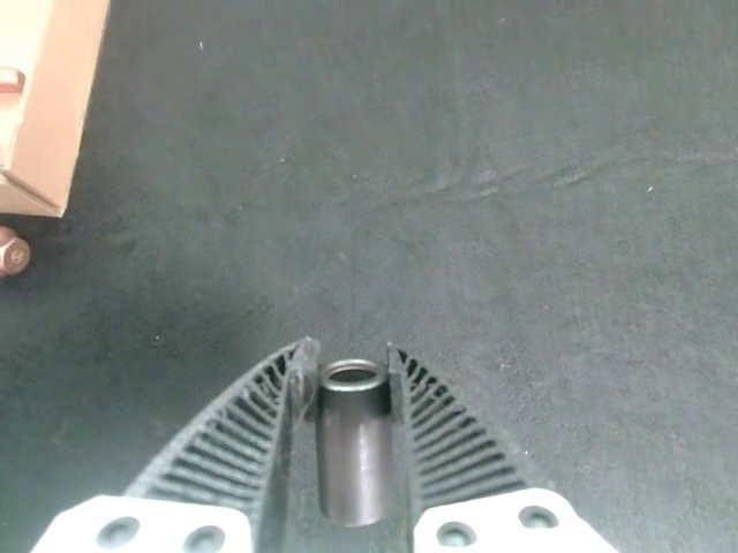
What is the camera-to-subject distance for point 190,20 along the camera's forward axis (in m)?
0.25

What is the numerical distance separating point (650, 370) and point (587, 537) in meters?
0.16

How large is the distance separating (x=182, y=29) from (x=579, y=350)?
23.0cm

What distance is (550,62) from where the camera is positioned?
24.9 cm

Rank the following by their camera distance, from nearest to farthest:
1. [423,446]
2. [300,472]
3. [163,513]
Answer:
[163,513] → [423,446] → [300,472]

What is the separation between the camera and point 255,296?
217mm

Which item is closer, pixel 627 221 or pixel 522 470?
pixel 522 470

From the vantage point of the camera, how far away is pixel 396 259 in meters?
0.22

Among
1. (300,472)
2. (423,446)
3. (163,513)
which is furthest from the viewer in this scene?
(300,472)

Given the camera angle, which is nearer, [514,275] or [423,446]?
[423,446]

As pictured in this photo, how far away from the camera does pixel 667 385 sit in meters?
0.21

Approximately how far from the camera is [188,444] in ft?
0.30

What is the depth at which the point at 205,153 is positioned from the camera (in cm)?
23.1

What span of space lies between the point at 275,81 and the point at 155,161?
0.07m

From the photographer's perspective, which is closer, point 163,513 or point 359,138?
point 163,513

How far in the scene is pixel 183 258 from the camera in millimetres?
219

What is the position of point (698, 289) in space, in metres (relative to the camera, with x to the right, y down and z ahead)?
(0.135, 0.005, 0.222)

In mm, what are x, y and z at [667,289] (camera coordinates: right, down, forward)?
(121, 5, 222)

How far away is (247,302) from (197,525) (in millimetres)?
147

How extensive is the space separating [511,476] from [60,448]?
0.19m

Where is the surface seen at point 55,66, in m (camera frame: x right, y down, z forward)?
(-0.128, -0.083, 0.205)

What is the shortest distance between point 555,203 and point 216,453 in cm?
18.6

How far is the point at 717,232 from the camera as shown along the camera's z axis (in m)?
0.23
